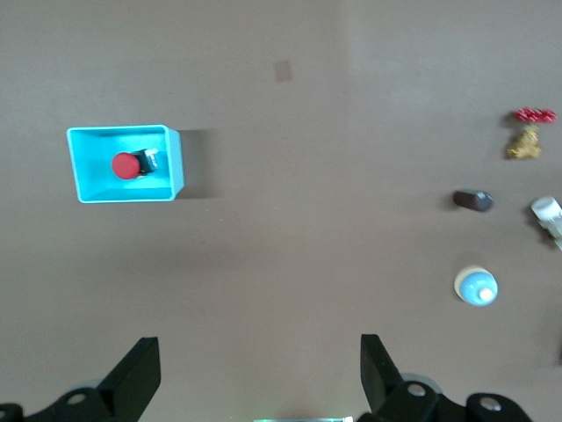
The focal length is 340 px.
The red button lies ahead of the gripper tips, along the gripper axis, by 32.5 centimetres.
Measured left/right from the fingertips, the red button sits 21.3 centimetres to the left.
